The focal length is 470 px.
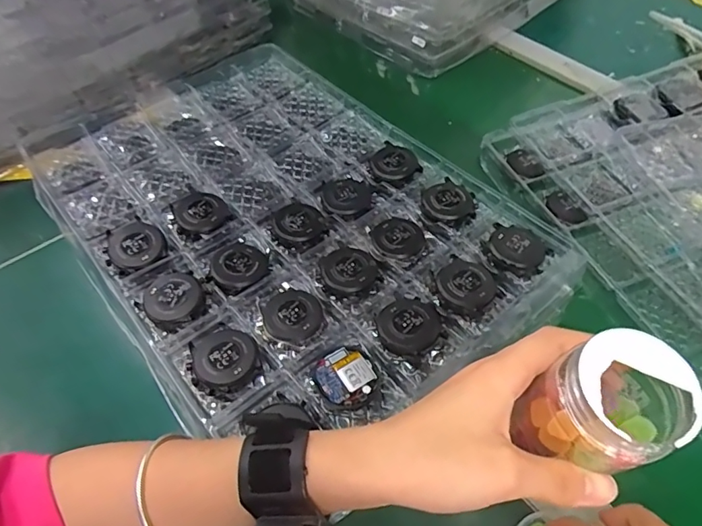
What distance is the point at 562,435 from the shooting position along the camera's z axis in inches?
8.86

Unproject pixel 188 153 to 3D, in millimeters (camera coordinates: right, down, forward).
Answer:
(-163, -111, 474)

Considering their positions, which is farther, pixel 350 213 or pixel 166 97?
pixel 166 97

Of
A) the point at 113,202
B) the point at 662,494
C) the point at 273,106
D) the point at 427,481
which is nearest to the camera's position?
the point at 427,481

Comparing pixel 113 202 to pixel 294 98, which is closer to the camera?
pixel 113 202

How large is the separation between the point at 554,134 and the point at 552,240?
20.8 cm

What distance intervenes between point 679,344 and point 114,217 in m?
0.492

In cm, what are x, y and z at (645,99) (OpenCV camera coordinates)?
(32.9, -18.3, 52.7)

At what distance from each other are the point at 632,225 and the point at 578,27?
1.305ft

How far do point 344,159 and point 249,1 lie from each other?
0.336 m

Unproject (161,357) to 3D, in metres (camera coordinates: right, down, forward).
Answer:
(-0.135, 0.067, 0.336)

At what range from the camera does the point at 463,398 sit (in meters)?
0.219

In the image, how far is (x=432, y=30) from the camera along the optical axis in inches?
22.61

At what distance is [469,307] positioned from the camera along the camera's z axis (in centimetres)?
35.0

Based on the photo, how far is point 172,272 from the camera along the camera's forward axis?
37.0 centimetres

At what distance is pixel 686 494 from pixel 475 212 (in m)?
0.257

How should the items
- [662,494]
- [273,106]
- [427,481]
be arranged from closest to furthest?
1. [427,481]
2. [662,494]
3. [273,106]

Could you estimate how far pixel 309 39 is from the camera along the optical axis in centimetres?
76.3

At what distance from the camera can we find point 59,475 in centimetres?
25.5

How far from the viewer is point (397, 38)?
626 mm

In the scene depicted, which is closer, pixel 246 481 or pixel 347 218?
pixel 246 481

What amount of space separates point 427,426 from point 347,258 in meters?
0.183

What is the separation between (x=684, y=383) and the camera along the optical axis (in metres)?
0.200
